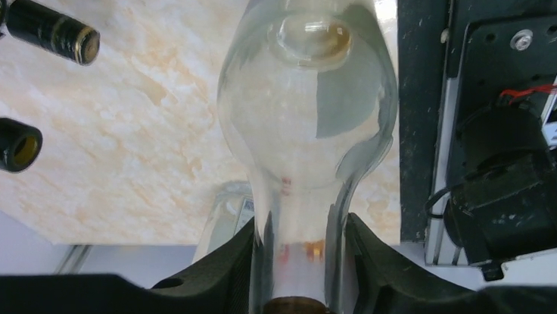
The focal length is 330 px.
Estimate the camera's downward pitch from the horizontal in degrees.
42
